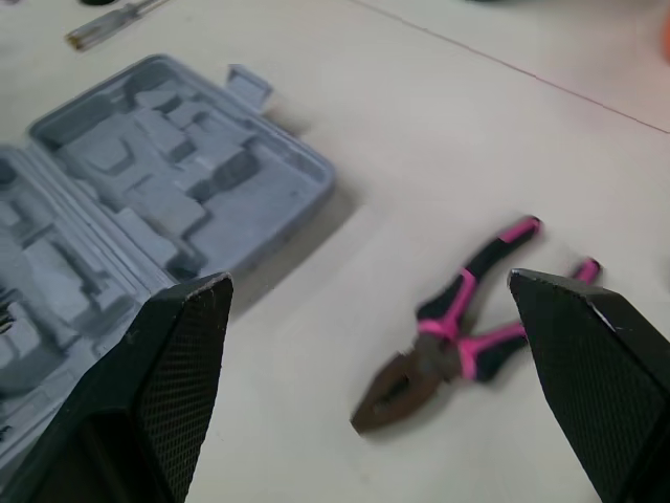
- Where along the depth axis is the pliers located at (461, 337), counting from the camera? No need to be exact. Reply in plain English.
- The estimated depth of the pliers located at (461, 337) from the camera is 20 cm.
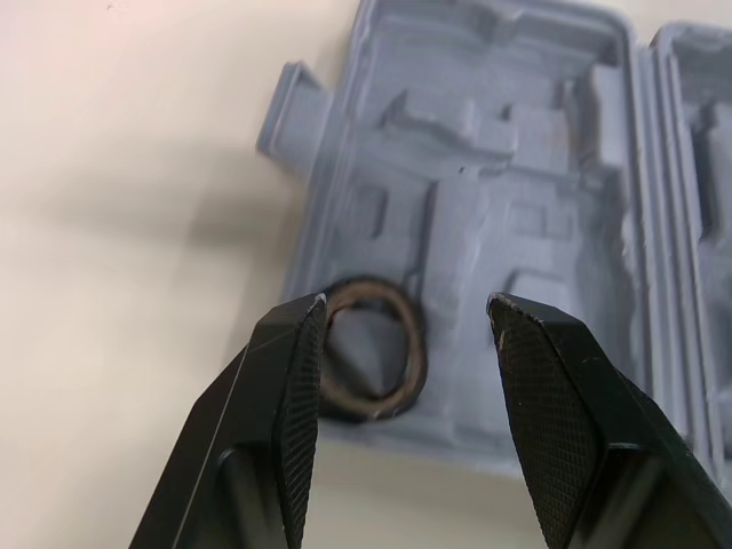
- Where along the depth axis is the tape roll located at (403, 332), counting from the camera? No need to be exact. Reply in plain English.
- The estimated depth of the tape roll located at (403, 332) from the camera is 15 cm.
